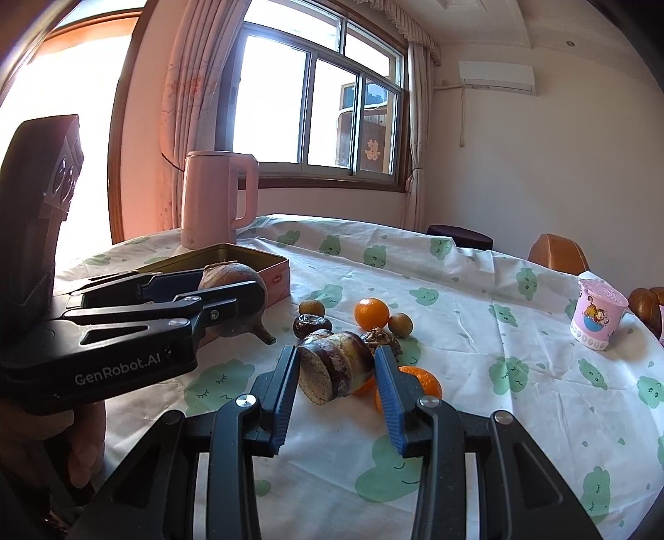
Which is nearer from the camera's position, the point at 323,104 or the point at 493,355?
the point at 493,355

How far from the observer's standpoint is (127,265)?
0.38 m

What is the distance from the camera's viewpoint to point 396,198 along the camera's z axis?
224.0 centimetres

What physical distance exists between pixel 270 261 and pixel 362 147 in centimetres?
188.7

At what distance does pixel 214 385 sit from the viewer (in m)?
0.17

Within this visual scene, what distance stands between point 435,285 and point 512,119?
247.0cm

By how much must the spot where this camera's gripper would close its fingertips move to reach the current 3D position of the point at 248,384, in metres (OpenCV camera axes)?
(-0.070, 0.041, 0.054)

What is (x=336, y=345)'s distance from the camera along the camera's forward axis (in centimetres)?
12.0

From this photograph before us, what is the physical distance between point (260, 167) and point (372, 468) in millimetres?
1493

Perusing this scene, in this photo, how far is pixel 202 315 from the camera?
4.11 inches

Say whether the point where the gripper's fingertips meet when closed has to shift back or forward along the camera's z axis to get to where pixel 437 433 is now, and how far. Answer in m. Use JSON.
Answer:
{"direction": "back", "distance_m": 0.071}

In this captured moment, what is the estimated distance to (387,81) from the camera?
1698 millimetres

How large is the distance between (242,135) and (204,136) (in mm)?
303

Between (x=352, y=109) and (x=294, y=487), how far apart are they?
85.86 inches

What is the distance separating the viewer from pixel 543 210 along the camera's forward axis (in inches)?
65.46

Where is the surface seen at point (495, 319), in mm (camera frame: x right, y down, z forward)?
(222, 46, 300)

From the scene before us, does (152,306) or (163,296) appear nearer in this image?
(152,306)

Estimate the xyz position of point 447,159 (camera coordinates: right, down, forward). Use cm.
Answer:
(113.4, -128.0, 216.0)

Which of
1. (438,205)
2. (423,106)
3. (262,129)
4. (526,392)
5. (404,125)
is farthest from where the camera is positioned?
(438,205)

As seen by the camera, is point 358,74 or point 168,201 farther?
point 358,74

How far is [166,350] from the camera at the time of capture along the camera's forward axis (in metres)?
0.07

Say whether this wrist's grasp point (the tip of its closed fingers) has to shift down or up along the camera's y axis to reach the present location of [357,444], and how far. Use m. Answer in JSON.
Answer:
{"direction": "down", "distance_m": 0.066}

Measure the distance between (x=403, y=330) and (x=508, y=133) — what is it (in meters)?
2.57

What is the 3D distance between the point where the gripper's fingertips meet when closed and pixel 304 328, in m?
0.11

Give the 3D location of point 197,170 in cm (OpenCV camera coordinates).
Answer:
(-28.6, -24.2, 43.6)

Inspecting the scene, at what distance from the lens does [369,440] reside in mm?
145

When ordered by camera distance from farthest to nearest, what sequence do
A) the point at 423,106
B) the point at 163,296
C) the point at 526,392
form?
the point at 423,106 → the point at 526,392 → the point at 163,296
